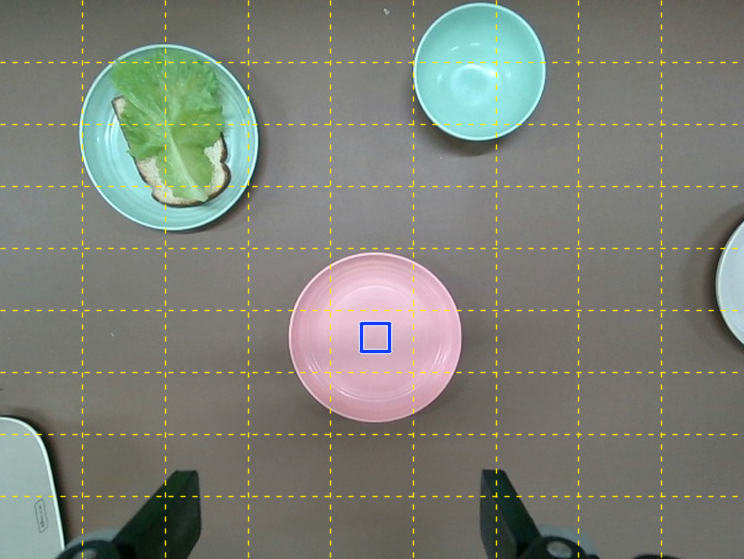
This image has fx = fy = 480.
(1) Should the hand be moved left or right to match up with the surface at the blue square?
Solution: right
